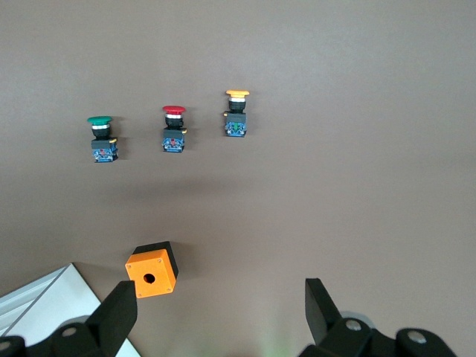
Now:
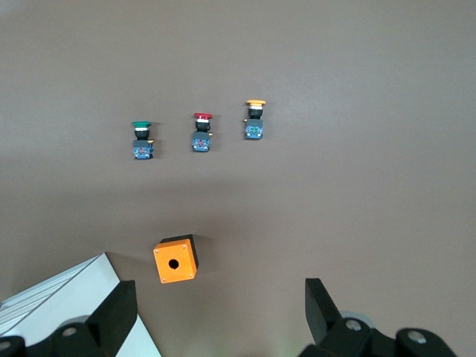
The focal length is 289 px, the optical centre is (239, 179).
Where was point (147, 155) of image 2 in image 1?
[110, 158]
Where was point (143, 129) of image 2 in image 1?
[103, 126]
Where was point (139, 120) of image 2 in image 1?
[97, 115]
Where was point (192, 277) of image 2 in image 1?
[170, 290]
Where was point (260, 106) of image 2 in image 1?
[243, 98]
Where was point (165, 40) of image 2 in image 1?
[121, 12]
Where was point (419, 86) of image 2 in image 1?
[430, 71]
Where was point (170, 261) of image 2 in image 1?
[145, 275]
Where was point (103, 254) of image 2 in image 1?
[70, 265]
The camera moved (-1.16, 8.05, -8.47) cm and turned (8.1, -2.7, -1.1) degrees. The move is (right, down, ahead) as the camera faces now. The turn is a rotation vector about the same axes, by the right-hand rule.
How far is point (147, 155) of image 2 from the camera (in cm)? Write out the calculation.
In image 1: (110, 158)
Lens distortion: small
Corrected for the turn = (110, 158) rotated by (-8.1, 2.7, 1.1) degrees = (126, 197)
Disparity in y = 197 - 155 = 42 px
Pixels from centre = 197 - 179 = 18 px
Depth = (focal length * move down - pixels from centre * move ahead) / disparity = (289 * 8.05 - 18 * (-8.47)) / 42 = (2326.45 - (-152.46)) / 42 = 2478.91 / 42 = 59.0 cm
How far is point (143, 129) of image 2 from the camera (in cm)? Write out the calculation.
In image 1: (103, 126)
Lens distortion: small
Corrected for the turn = (103, 126) rotated by (-8.1, 2.7, 1.1) degrees = (122, 166)
Disparity in y = 166 - 129 = 37 px
Pixels from centre = 166 - 179 = -13 px
Depth = (focal length * move down - pixels from centre * move ahead) / disparity = (289 * 8.05 - (-13) * (-8.47)) / 37 = (2326.45 - 110.11) / 37 = 2216.34 / 37 = 59.9 cm
